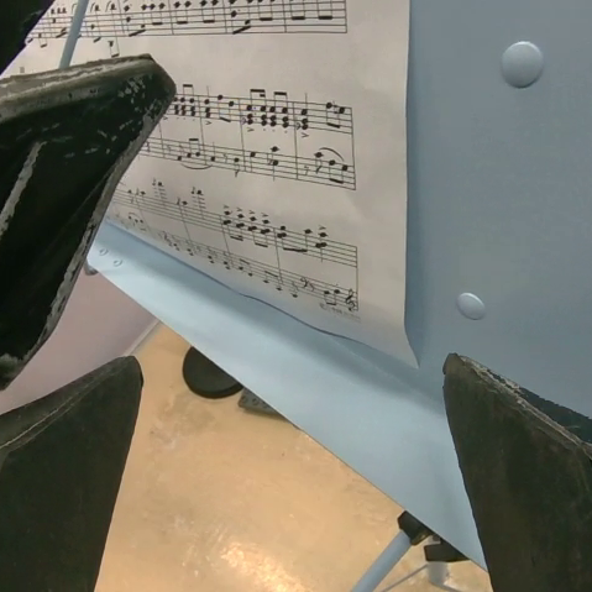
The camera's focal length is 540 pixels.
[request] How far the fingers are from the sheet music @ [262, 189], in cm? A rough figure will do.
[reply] Close to 7 centimetres.
